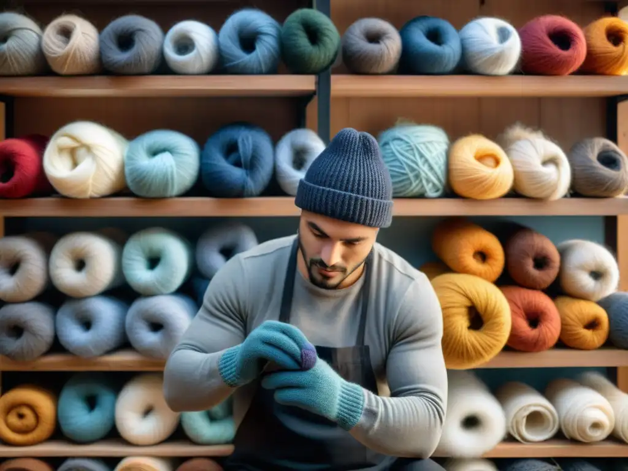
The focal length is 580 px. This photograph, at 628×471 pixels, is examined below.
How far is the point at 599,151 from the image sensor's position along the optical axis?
1782mm

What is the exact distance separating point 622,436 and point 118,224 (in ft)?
5.71

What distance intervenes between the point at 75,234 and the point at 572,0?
5.98ft

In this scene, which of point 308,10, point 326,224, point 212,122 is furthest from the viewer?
point 212,122

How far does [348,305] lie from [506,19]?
1.33 meters

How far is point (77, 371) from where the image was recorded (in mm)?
1850

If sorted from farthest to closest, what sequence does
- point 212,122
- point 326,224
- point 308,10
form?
point 212,122
point 308,10
point 326,224

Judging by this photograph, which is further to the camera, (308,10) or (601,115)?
(601,115)

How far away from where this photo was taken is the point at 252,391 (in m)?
1.31

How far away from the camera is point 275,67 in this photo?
170 centimetres

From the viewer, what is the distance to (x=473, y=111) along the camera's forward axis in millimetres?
2029

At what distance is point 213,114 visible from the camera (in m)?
1.99

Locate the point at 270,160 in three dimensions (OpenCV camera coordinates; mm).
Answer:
(-125, -215, 1684)

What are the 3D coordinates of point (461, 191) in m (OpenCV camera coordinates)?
(0.43, -0.13, 1.69)

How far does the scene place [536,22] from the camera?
1.74m

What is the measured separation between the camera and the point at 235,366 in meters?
1.09

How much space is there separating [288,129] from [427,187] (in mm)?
564

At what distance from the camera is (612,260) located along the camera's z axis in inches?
69.7

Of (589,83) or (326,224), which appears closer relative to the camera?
(326,224)

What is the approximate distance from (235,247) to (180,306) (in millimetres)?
238

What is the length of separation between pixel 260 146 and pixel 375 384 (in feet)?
2.51

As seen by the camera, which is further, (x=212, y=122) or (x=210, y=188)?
(x=212, y=122)

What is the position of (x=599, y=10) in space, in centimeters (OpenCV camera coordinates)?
(100, -79, 203)
